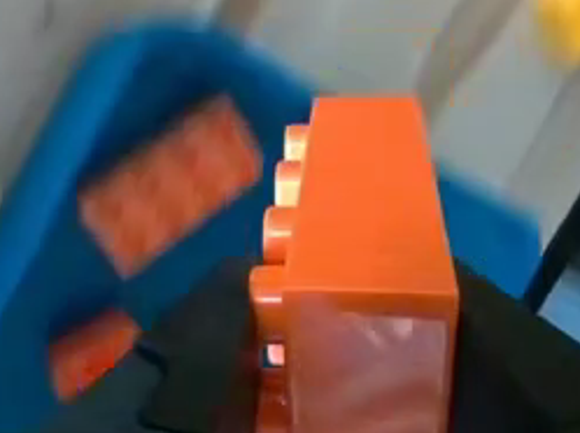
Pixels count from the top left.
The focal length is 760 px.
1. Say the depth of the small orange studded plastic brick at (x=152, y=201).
about 26.7 centimetres
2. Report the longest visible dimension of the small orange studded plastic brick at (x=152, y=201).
about 6.6 centimetres
